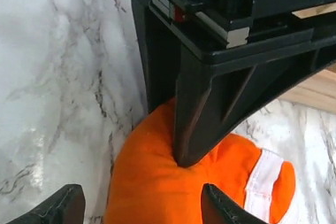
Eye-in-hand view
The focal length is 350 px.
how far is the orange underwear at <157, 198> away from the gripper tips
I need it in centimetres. 2.8
